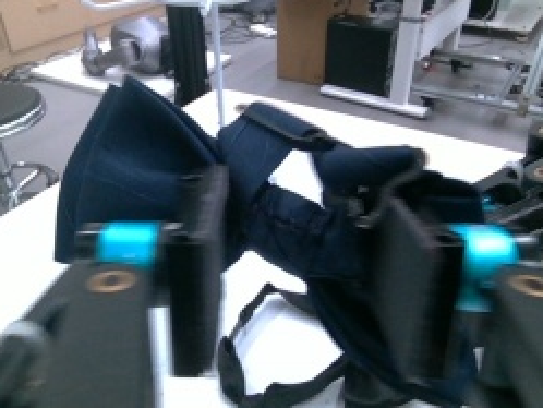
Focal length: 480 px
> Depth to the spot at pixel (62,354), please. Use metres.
Around 0.06 m
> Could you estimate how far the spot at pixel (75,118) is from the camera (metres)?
Around 2.07 m
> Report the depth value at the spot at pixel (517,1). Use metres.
Around 3.43 m
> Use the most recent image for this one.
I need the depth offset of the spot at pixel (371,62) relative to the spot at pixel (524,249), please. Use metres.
Around 2.03 m
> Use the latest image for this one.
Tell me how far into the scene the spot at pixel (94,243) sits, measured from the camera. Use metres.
Around 0.08 m
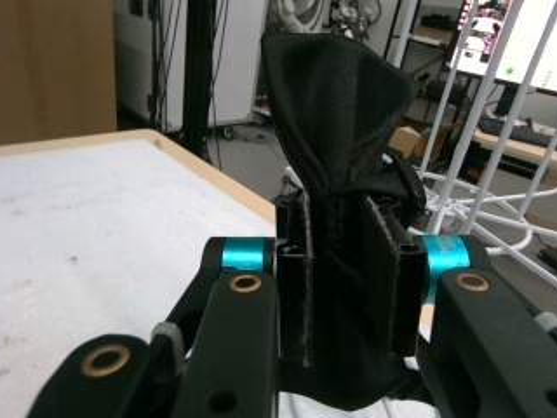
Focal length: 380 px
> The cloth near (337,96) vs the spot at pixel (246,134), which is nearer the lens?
The cloth near (337,96)
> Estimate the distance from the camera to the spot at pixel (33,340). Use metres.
Around 0.34 m
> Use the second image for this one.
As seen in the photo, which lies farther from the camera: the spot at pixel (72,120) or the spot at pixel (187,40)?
The spot at pixel (72,120)
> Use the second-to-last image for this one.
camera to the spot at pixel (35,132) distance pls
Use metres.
Around 1.97 m
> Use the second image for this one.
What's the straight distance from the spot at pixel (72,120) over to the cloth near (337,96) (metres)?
Around 2.15 m
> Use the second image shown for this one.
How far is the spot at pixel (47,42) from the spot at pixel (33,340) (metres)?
Around 1.83 m
